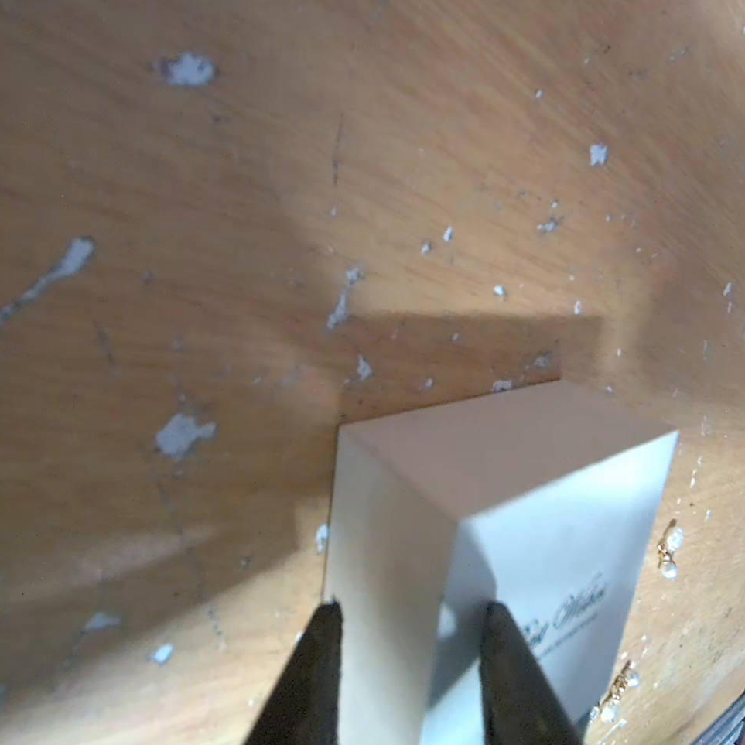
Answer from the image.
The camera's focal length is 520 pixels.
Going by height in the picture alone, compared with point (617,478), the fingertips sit lower.
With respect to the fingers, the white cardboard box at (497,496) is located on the right.
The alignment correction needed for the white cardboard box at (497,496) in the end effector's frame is 18 mm right and 24 mm up.
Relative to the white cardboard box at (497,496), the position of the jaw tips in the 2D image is lower.
